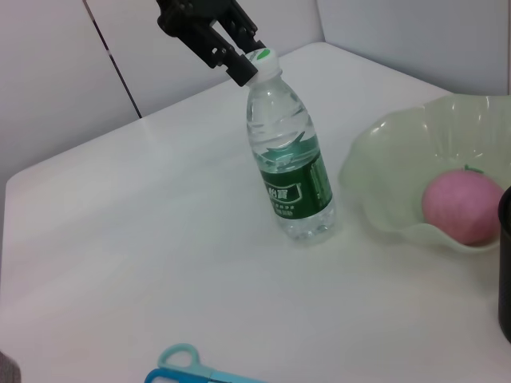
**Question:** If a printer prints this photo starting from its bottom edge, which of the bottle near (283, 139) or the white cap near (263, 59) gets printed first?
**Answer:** the bottle

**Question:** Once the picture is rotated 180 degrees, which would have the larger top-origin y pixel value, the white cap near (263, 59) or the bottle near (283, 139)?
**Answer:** the white cap

